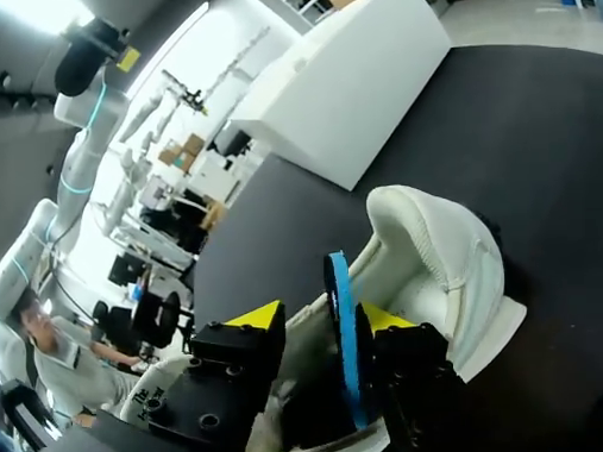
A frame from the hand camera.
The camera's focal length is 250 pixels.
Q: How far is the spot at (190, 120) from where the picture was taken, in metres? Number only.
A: 3.564
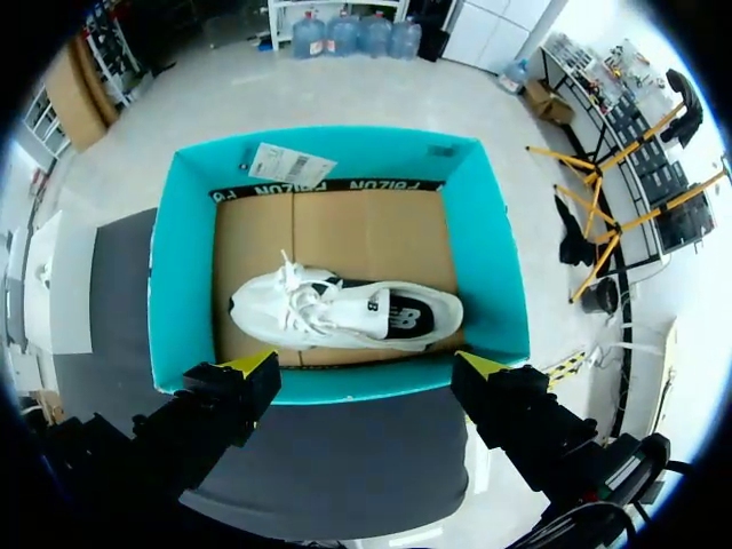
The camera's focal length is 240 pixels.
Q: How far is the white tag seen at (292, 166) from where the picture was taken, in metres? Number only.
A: 0.300
